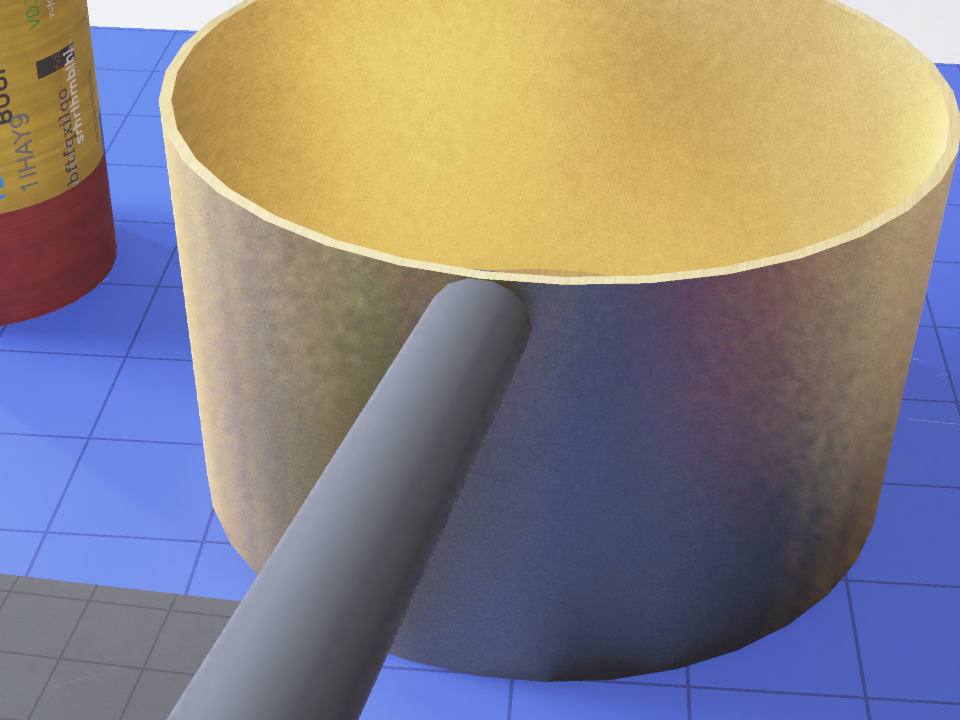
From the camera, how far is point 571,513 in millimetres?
372

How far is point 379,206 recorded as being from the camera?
0.530m

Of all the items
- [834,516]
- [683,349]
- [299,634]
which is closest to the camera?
[299,634]

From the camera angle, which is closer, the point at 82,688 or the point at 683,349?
the point at 683,349

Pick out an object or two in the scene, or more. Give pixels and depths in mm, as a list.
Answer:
- pot [625, 395]: 354 mm

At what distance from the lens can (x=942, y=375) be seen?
518mm

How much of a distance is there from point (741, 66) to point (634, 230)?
0.071 m

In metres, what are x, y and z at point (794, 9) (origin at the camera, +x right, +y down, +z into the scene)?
(0.091, -0.101, 0.478)

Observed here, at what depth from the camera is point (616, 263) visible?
1.815ft

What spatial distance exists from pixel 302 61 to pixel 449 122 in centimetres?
6.0

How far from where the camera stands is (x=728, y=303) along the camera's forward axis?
346 mm

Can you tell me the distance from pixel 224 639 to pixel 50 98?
0.327m

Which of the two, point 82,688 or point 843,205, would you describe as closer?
point 82,688

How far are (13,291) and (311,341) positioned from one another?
0.197 m

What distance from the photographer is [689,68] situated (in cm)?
50.9

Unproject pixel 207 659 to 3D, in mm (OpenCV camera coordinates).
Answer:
(-36, 39, 216)

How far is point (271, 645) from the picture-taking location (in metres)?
0.212

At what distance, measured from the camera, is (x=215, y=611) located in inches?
16.62
